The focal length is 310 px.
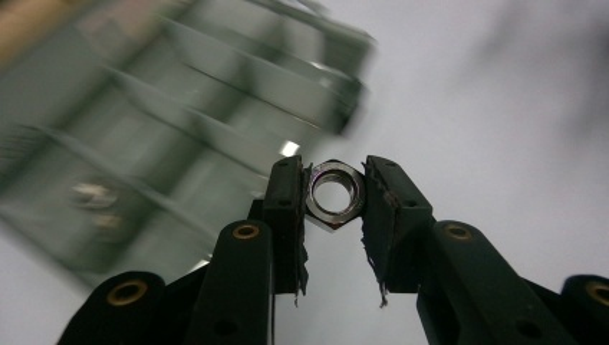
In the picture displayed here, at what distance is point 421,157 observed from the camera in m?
0.20

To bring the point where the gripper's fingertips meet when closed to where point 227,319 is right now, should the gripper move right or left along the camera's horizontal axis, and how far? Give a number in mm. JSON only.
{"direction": "left", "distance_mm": 21}

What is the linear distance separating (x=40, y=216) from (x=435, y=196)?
0.24m

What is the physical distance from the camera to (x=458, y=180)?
7.66 inches

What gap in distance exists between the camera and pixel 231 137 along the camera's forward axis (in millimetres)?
173

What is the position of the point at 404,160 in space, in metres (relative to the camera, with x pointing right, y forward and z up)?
(0.064, 0.201, 0.008)

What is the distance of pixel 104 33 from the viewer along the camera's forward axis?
0.817 feet

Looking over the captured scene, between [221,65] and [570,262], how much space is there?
24.1 centimetres

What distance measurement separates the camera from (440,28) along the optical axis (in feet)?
0.82

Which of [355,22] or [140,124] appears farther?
[355,22]

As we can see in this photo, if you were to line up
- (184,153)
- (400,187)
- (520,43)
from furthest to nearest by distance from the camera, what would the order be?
1. (520,43)
2. (184,153)
3. (400,187)

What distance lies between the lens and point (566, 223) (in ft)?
0.60

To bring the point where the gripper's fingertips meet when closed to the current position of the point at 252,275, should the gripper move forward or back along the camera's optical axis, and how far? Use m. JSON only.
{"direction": "back", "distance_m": 0.057}

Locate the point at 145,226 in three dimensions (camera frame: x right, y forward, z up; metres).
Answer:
(-0.094, 0.184, -0.032)

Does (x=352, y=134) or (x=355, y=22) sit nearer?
(x=352, y=134)

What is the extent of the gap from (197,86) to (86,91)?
0.226 feet

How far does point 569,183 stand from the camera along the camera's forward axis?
7.57 inches

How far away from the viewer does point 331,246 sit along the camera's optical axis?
7.05 inches

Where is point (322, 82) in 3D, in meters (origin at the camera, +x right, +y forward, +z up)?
(0.013, 0.228, 0.066)

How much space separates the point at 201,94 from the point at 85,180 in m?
0.09

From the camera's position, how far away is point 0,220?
0.19 metres

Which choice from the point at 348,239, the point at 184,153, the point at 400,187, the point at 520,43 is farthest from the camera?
the point at 520,43

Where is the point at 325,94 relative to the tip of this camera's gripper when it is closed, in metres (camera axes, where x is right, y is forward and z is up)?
(0.002, 0.064, 0.052)

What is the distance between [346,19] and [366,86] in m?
0.07

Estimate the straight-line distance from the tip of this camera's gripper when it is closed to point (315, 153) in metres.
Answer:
0.09

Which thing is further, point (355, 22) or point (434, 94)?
point (355, 22)

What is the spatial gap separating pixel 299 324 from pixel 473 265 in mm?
126
